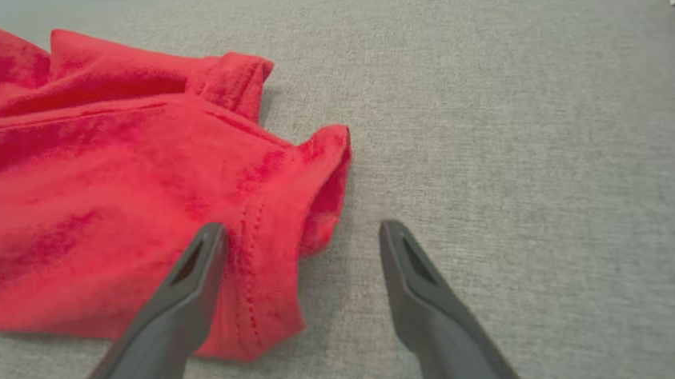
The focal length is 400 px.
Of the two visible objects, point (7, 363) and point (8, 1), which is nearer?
point (7, 363)

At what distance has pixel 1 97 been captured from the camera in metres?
0.189

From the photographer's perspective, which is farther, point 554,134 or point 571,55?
point 571,55

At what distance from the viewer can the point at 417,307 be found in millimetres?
83

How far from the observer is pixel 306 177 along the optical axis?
13.2cm

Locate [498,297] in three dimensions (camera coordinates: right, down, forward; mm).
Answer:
(49, 33, 127)

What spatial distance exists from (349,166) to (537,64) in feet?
0.365

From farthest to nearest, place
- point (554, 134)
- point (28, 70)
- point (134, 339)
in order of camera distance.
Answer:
point (28, 70) > point (554, 134) > point (134, 339)

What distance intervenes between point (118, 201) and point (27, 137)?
0.070 meters

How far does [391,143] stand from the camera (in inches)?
6.84

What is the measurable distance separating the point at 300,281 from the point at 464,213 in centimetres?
6.3

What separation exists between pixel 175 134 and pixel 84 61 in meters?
0.088

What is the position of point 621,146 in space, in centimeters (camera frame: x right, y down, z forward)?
(10.8, -1.6, 16.3)

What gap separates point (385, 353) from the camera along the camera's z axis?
118 mm

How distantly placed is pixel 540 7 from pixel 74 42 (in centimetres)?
26.6

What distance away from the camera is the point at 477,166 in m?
0.161

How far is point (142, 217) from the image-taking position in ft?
0.433

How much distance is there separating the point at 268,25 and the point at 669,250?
242 mm

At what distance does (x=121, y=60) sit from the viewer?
0.182 meters

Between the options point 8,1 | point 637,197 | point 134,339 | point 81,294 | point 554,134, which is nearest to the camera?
point 134,339

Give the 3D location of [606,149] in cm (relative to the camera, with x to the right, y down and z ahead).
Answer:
(10.2, -1.5, 16.3)

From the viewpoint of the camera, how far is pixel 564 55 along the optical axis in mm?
208

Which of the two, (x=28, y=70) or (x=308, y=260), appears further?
(x=28, y=70)
